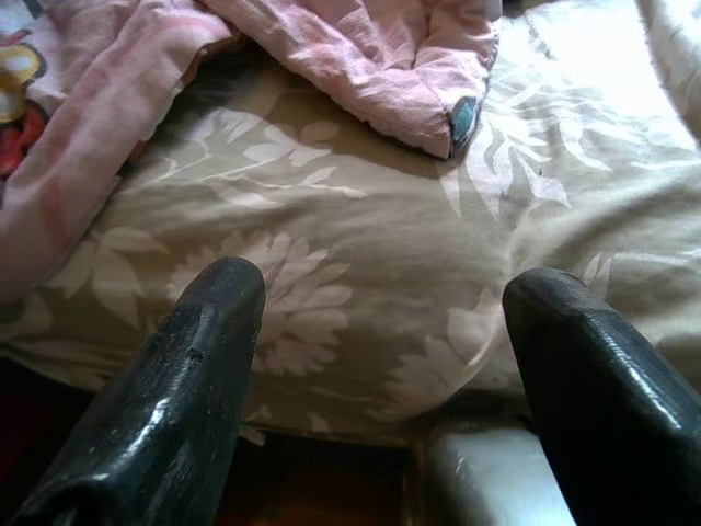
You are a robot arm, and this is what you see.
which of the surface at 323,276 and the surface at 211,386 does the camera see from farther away surface at 323,276
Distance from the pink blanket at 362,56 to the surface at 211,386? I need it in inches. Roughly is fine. 11
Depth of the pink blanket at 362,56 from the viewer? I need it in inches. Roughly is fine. 11
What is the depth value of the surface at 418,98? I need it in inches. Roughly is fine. 10
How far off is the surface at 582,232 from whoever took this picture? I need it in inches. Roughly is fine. 9
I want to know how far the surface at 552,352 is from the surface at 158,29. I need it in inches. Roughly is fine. 11
